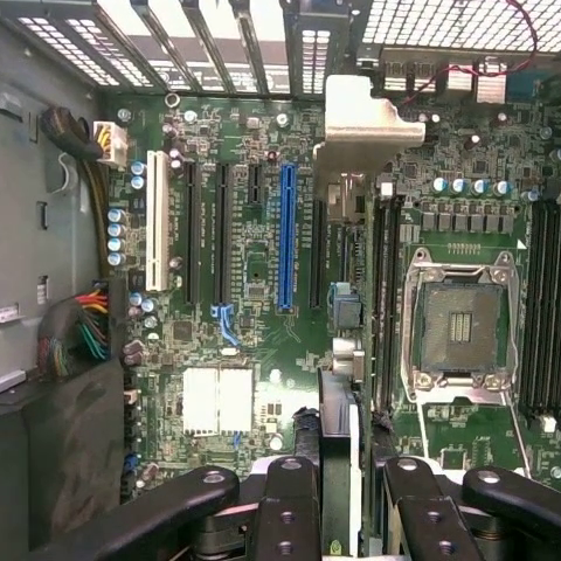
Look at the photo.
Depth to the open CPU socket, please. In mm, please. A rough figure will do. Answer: Approx. 303 mm
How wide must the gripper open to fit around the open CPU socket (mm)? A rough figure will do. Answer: Approx. 75 mm
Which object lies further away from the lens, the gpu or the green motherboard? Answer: The green motherboard
